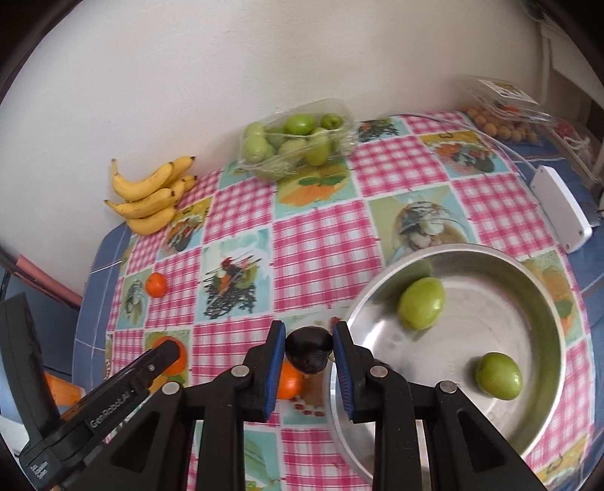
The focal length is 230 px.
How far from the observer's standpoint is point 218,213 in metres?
0.36

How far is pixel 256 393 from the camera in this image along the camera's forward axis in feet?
0.23

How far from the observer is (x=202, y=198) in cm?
40.5

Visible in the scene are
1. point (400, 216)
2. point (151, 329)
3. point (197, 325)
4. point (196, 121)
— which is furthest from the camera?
point (196, 121)

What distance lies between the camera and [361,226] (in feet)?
0.86

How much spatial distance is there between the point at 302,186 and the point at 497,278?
10.88 inches

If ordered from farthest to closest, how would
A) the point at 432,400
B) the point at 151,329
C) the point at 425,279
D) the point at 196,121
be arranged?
the point at 196,121 > the point at 151,329 > the point at 425,279 > the point at 432,400

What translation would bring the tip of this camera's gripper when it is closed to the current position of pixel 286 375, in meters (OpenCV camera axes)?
(-0.018, 0.058, 0.055)

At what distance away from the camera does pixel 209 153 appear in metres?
0.41

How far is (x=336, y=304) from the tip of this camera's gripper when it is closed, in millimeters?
106

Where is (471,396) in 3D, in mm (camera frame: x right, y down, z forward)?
(149, 118, 146)

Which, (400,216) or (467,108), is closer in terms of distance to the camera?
(400,216)

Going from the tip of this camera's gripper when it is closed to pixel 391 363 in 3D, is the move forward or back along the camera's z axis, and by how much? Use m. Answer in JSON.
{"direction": "forward", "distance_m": 0.059}

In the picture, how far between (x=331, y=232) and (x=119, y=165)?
0.52 m

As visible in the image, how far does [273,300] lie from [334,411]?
0.14 m

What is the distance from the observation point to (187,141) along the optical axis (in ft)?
1.24

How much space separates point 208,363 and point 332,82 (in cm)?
47.0

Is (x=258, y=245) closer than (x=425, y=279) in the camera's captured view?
No

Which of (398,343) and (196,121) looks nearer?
(398,343)

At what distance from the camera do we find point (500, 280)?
0.550ft

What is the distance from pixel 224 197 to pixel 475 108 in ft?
1.67

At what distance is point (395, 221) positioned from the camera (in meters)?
0.25

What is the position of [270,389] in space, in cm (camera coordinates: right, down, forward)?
(-1.3, 4.5, 7.6)

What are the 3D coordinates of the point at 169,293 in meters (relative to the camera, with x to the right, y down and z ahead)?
(-0.218, 0.043, 0.321)

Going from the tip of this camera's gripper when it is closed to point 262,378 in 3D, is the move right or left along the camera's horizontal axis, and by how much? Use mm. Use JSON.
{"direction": "left", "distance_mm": 17}

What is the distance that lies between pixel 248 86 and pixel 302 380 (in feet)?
1.46

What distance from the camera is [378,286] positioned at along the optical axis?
0.631ft
